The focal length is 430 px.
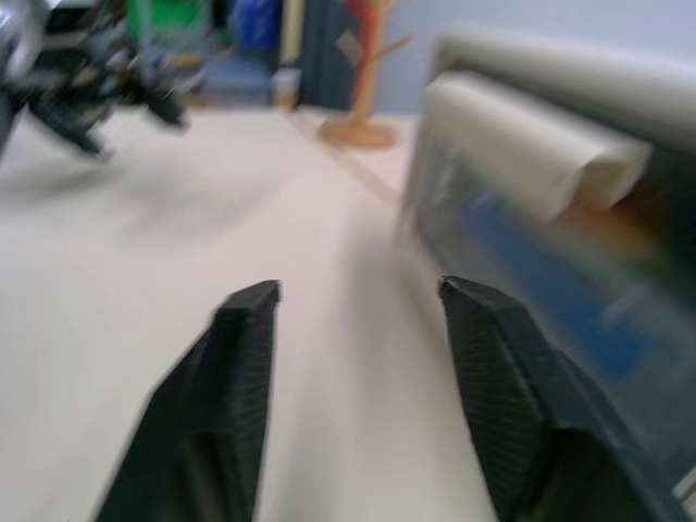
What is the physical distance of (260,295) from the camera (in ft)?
0.28

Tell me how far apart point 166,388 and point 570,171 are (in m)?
0.14

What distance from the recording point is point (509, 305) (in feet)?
0.25

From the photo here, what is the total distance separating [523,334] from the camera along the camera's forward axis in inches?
2.69

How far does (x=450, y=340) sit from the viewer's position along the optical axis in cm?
9.6

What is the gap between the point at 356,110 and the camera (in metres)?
0.67

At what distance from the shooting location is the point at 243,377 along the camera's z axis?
67 mm

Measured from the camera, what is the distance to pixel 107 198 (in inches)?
16.08

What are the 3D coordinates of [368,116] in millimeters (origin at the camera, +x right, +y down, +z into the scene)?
(43, -225, 675)

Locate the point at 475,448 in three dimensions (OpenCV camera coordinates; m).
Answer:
(0.024, 0.033, 0.075)

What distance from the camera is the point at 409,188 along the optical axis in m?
0.32

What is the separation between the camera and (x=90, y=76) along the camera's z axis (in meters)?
0.33

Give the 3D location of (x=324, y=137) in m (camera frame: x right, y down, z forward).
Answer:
(-0.025, -0.193, 0.680)
